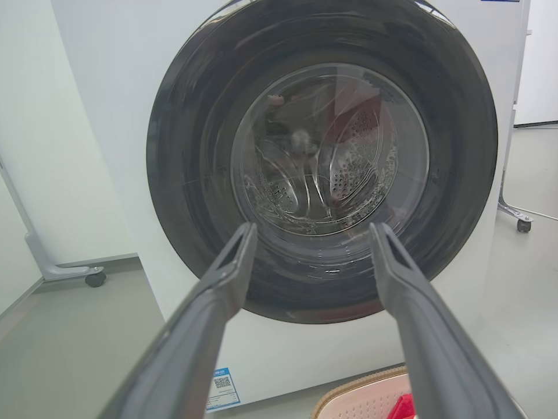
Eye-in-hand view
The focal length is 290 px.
viewer distance to the spot at pixel (554, 178) - 143.6 centimeters
farther from viewpoint the spot at pixel (250, 140) vs the spot at pixel (64, 138) - The spot at pixel (64, 138)
nearer the camera, the spot at pixel (382, 391) or the spot at pixel (96, 210) - The spot at pixel (382, 391)
estimated 3D distance, the spot at pixel (302, 158) to the spot at pixel (64, 138) - 97.5 centimeters
